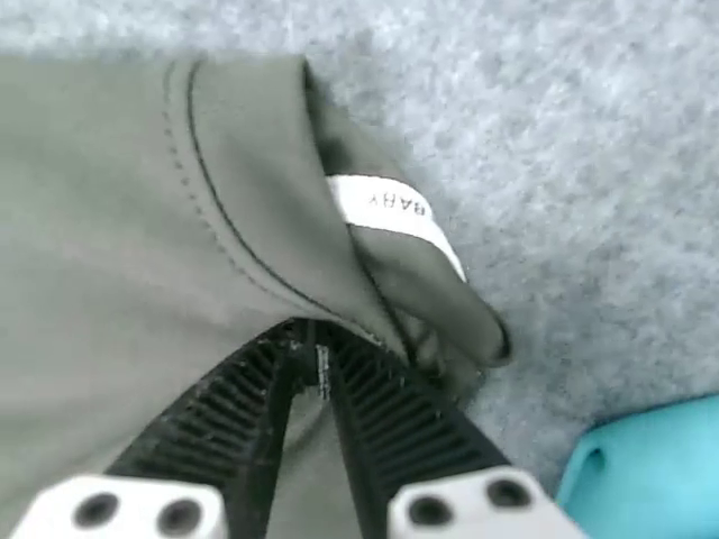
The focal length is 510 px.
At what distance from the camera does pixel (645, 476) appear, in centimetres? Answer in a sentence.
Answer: Pixel (645, 476) appears at a camera distance of 10.5 centimetres.
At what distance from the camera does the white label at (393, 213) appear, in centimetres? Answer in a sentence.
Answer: The white label at (393, 213) appears at a camera distance of 10.1 centimetres.
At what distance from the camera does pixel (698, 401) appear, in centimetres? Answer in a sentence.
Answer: Pixel (698, 401) appears at a camera distance of 11.4 centimetres.
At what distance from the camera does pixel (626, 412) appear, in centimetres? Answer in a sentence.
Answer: Pixel (626, 412) appears at a camera distance of 12.3 centimetres.
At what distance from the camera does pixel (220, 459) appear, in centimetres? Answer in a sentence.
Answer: Pixel (220, 459) appears at a camera distance of 8.6 centimetres.
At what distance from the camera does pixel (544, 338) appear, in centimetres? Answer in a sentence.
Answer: Pixel (544, 338) appears at a camera distance of 11.6 centimetres.
